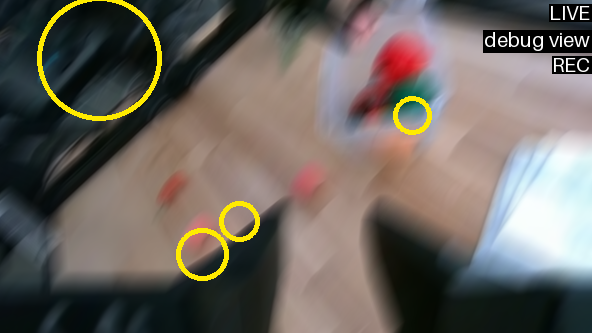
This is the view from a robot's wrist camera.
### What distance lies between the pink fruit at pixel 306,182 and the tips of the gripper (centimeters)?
25.4 cm.

